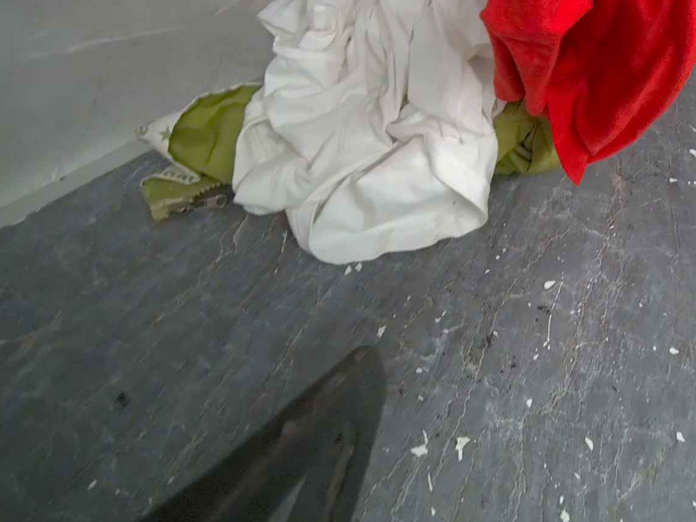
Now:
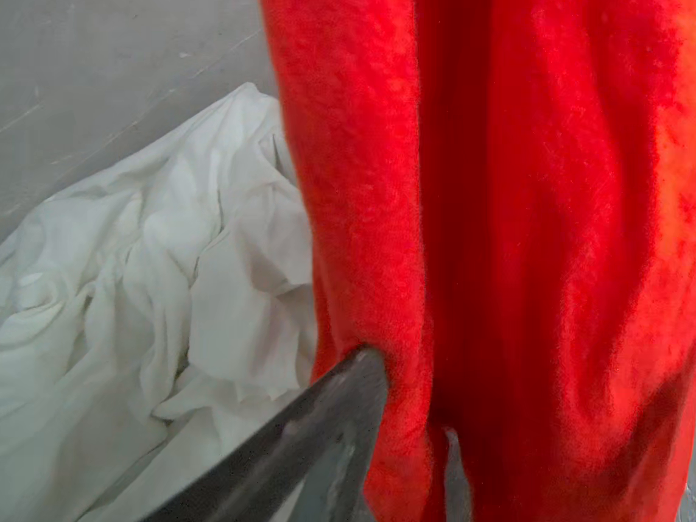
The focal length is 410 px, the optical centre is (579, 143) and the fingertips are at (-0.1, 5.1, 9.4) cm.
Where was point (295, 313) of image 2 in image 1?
[478, 73]
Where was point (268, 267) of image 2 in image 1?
[459, 34]
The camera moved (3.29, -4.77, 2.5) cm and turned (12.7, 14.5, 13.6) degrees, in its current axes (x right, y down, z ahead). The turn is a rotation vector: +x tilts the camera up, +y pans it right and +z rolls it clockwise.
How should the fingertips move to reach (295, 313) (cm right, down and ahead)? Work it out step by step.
Same point in image 1: (478, 73)
Lens distortion: small, but non-square pixels can throw off triangulation
Depth by eye: about 27.1 cm
Right of the camera: about -18.8 cm
Down from the camera: about 10.5 cm
Offset = (right, down, depth) - fingertips = (-18.8, 10.5, 27.1) - (-0.1, 5.1, 9.4) = (-18.7, 5.4, 17.7) cm
Between the fingers? no
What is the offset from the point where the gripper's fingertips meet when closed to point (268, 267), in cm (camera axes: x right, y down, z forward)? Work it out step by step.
Same point in image 1: (459, 34)
Lens distortion: small, but non-square pixels can throw off triangulation
Depth by eye: about 26.7 cm
Right of the camera: about -20.2 cm
Down from the camera: about 7.6 cm
Offset = (right, down, depth) - fingertips = (-20.2, 7.6, 26.7) - (-0.1, 5.1, 9.4) = (-20.1, 2.5, 17.3) cm
Between the fingers? no
